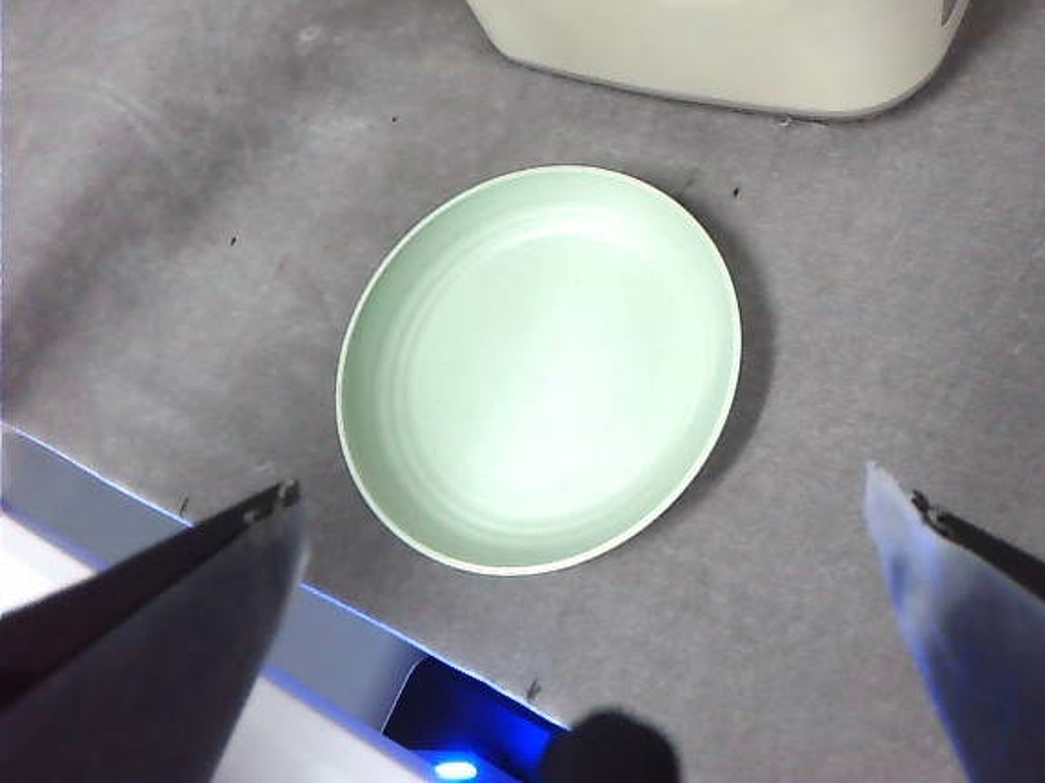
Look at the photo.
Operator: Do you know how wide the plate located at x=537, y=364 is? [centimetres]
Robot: About 19.3 cm across.
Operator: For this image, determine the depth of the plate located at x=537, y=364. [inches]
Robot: 15.4 in.
